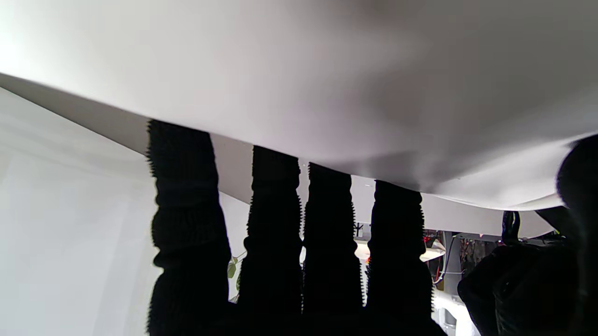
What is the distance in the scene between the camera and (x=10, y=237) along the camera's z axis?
0.298m

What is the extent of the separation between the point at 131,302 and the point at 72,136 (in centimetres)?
28.9

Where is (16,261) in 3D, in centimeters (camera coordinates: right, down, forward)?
(-34.9, 11.5, 30.1)

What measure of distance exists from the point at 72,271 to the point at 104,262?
4.5 cm

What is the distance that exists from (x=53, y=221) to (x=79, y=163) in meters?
0.087

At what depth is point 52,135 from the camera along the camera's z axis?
1.123 ft

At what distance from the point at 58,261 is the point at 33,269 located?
0.028 metres

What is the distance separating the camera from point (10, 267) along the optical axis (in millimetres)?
295

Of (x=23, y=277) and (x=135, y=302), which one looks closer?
(x=23, y=277)

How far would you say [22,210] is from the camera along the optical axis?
0.312 metres

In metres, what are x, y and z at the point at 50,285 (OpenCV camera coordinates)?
(-0.336, 0.158, 0.330)

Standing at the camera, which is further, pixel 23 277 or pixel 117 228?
pixel 117 228

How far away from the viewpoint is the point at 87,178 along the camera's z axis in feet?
1.270

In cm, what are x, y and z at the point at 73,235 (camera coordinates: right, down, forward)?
(-33.4, 10.1, 36.3)

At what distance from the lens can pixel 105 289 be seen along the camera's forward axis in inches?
15.64

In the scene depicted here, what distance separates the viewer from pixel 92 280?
380mm

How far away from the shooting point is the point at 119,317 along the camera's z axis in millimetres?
413

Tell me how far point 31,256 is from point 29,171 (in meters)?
0.107

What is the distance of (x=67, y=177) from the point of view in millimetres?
362

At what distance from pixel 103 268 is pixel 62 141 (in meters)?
0.202
